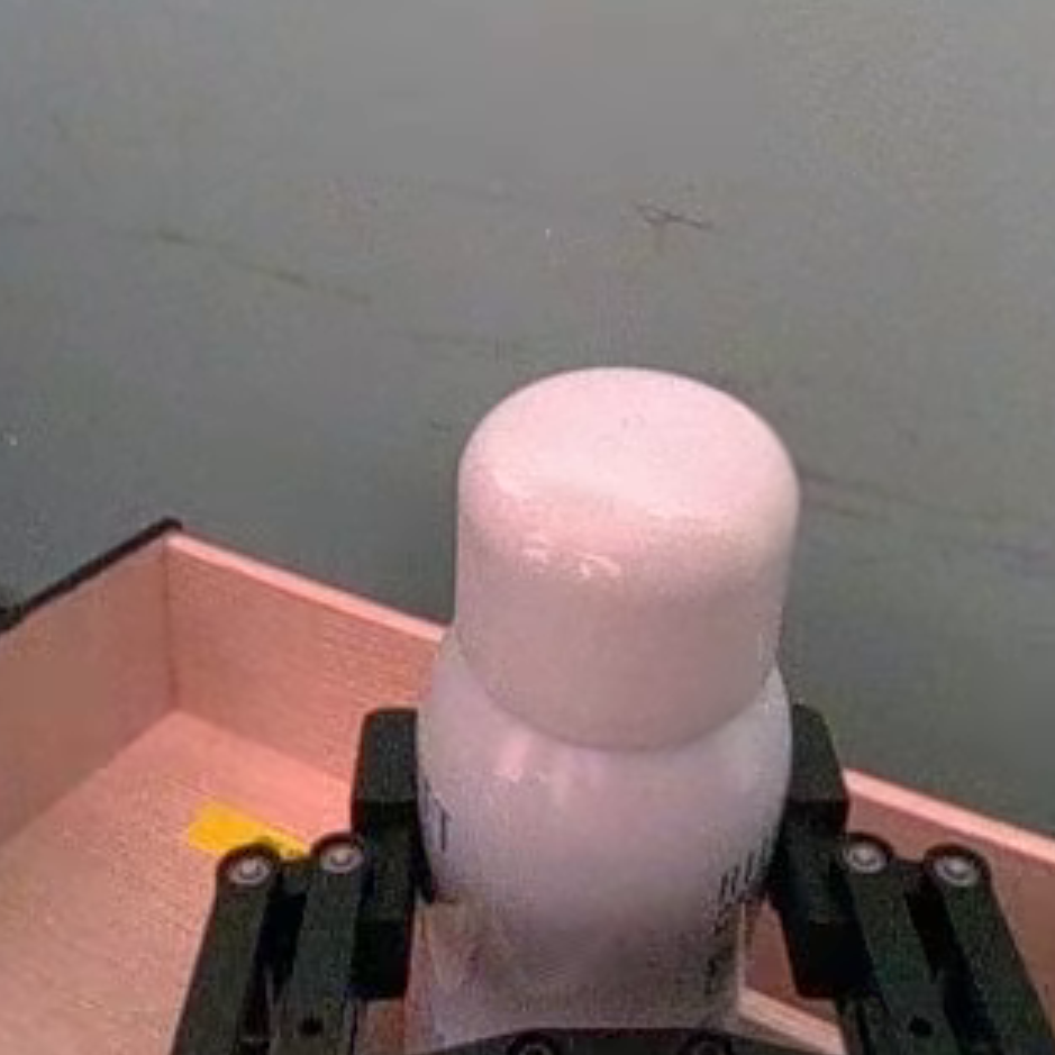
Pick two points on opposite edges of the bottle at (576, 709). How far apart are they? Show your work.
True size ~ 3.8 cm
Endpoints: (423, 704), (787, 716)
Size in the image = sqrt((787 - 423)**2 + (716 - 704)**2) = 364 px
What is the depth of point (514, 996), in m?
0.141
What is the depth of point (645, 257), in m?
0.339
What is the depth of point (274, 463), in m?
0.439
